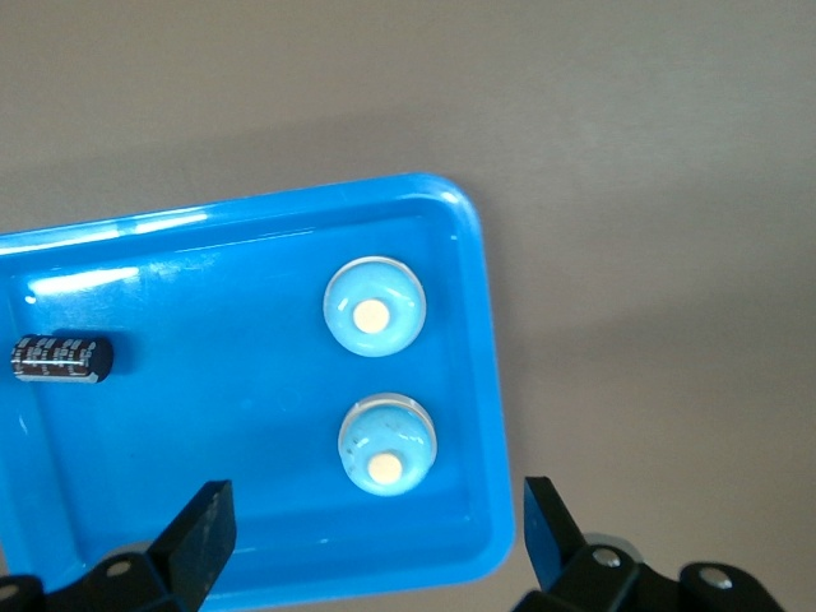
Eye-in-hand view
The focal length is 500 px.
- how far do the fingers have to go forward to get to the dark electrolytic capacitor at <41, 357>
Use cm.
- 13.7 cm.
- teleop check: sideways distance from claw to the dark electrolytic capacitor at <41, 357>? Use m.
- Left: 0.212 m.
